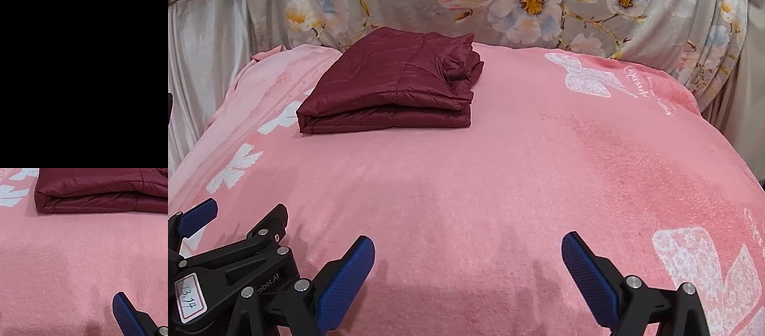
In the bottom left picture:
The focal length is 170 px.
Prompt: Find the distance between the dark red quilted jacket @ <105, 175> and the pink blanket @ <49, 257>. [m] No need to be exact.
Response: 0.14

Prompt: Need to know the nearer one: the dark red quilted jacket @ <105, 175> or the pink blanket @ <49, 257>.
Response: pink blanket

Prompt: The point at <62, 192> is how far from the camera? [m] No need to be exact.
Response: 0.23

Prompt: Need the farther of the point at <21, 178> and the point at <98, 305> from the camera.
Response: point at <21, 178>

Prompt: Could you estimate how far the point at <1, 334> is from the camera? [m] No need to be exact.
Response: 0.13

